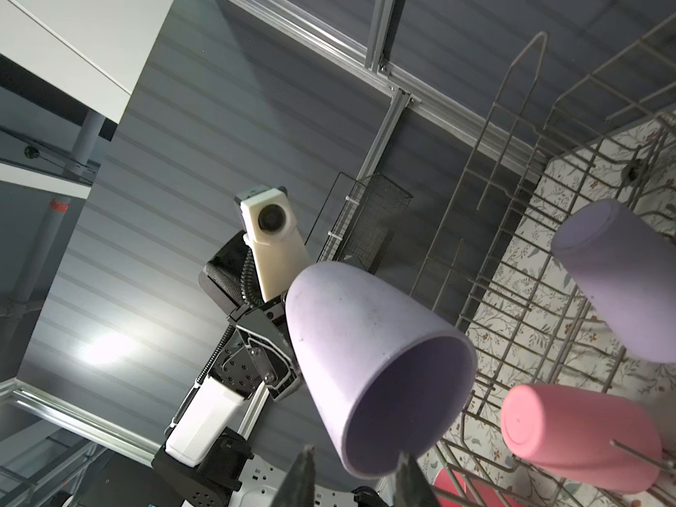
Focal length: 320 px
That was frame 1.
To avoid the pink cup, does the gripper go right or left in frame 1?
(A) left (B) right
(A)
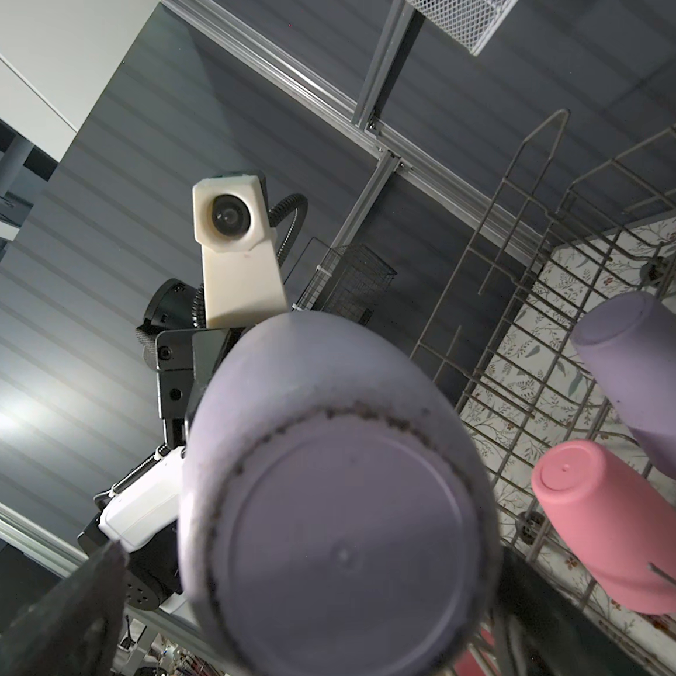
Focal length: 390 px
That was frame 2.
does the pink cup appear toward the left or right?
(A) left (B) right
(B)
